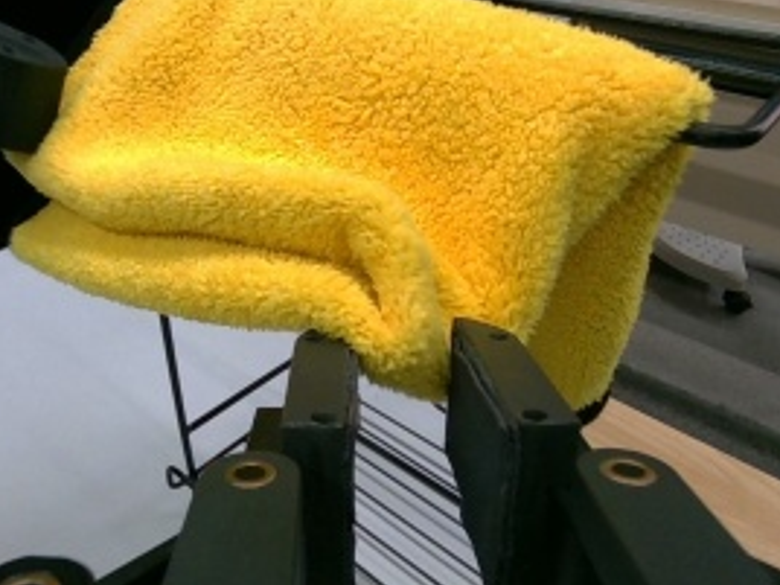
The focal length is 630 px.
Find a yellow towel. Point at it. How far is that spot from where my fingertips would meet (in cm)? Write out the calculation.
Where the fingertips would meet: at (398, 368), depth ≈ 11.2 cm
Yellow towel: at (359, 161), depth ≈ 13.5 cm
Forward = object depth − fingertip depth = 13.5 − 11.2 = 2.3 cm
Right of the fingertips ≈ -0.6 cm
Down from the fingertips ≈ -4.3 cm
Distance = √(forward² + right² + down²) = √(2.3² + (-0.6)² + (-4.3)²) = 4.9 cm
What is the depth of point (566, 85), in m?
0.096
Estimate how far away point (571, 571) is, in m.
0.070
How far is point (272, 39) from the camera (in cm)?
13.9
